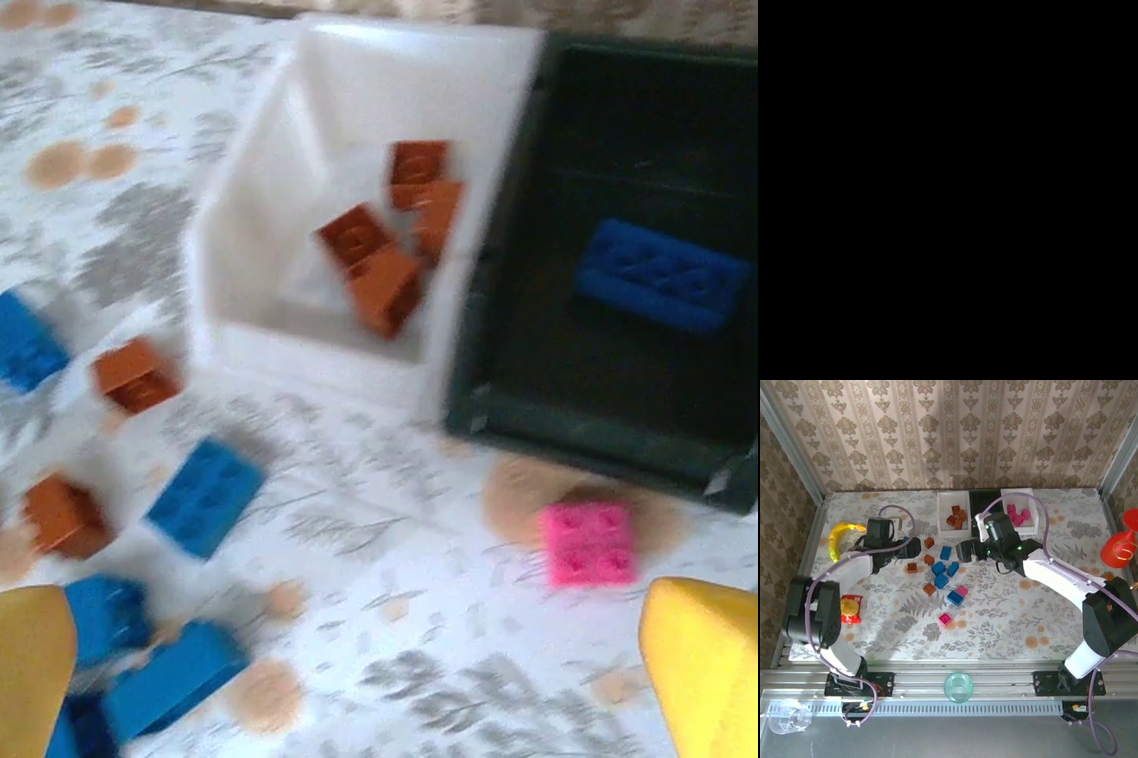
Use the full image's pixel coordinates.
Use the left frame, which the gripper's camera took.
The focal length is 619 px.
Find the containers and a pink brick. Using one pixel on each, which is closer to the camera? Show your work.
Containers: pixel (317, 361), depth: about 26.9 cm
Pink brick: pixel (591, 541), depth: about 24.0 cm
Comparison: 24.0 < 26.9
Closer to the camera: pink brick
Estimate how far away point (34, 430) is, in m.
0.329
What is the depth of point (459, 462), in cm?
28.3
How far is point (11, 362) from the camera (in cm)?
31.7
